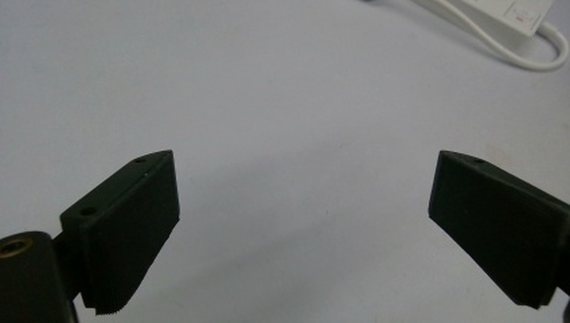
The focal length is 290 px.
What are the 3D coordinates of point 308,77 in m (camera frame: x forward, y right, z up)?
(0.247, 0.020, 0.071)

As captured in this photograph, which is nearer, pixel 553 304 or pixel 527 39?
pixel 553 304

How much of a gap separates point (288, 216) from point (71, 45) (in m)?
0.220

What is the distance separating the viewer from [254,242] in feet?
0.579

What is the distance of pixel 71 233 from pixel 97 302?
0.054 ft

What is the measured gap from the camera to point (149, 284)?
0.159 metres

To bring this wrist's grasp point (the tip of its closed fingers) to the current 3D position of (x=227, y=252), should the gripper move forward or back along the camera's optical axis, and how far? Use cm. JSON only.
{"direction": "forward", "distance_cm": 6.0}

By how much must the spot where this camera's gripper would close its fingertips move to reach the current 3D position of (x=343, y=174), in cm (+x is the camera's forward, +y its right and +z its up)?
(9.5, 3.1, -0.7)

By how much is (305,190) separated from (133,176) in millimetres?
132

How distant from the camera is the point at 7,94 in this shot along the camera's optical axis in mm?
203

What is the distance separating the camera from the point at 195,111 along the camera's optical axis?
8.53 inches

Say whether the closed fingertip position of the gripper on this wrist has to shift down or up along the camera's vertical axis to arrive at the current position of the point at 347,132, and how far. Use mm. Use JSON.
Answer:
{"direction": "up", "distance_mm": 24}

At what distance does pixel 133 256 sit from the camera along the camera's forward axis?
0.239 ft

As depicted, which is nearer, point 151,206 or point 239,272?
point 151,206

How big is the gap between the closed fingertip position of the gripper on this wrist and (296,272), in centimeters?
8.7

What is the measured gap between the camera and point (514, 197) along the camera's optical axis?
0.235ft

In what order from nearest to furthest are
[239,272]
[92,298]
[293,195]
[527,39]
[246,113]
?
1. [92,298]
2. [239,272]
3. [293,195]
4. [246,113]
5. [527,39]

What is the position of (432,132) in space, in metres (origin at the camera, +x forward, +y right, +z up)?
(0.235, 0.119, 0.024)

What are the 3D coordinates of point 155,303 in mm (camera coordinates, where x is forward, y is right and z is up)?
(155, -69, -76)

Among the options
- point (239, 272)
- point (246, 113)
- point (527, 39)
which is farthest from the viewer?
point (527, 39)

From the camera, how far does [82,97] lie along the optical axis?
210 millimetres

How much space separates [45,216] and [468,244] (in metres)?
0.211

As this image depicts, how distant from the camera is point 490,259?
7.8 centimetres

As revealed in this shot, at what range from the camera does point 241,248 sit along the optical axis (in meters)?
0.174

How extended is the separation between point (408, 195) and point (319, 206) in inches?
2.58

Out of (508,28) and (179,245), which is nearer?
(179,245)

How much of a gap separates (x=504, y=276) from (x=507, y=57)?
29.7cm
